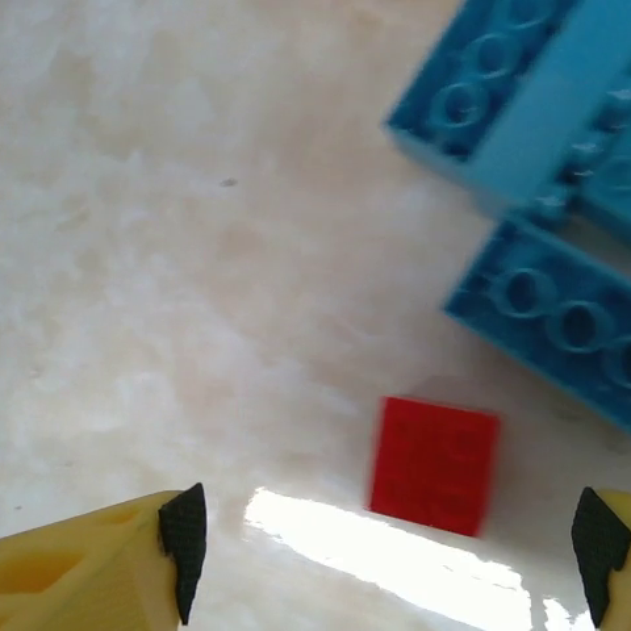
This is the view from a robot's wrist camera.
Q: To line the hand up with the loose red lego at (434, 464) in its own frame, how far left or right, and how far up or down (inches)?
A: It's 0.5 inches to the right and 0.8 inches down in the gripper's frame.
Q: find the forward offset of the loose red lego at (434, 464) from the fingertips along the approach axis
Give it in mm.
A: It's 38 millimetres.
